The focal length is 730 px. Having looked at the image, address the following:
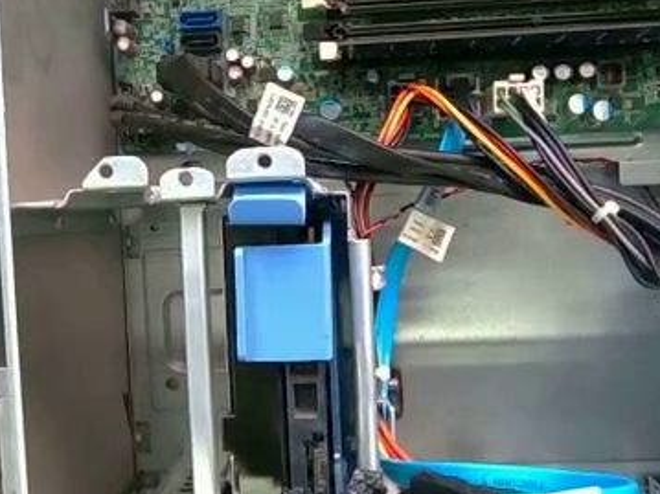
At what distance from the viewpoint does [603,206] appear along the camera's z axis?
24.4 centimetres

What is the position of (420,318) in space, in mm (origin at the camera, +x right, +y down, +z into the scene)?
(39, 31, 323)

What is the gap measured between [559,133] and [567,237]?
0.153ft

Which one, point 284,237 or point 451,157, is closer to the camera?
point 284,237

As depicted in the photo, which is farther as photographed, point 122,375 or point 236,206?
point 122,375

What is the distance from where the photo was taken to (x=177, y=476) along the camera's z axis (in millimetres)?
299

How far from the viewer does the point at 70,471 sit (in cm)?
23.5

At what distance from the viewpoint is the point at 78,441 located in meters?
0.246

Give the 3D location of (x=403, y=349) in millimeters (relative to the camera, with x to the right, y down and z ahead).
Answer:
(32, 45, 323)

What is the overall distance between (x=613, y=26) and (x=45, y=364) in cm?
22.9

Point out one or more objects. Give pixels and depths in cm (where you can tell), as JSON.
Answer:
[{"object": "cables", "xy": [583, 197]}, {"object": "disk", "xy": [284, 338], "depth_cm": 16.3}]

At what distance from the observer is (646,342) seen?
1.053 ft

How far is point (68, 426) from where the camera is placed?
23.7 centimetres

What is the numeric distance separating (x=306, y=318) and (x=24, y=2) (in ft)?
0.442

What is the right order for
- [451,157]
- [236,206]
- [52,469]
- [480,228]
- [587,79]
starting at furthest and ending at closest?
1. [480,228]
2. [587,79]
3. [451,157]
4. [52,469]
5. [236,206]

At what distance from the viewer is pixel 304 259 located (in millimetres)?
162

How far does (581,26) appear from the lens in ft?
0.929

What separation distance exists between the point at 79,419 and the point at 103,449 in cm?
2.7
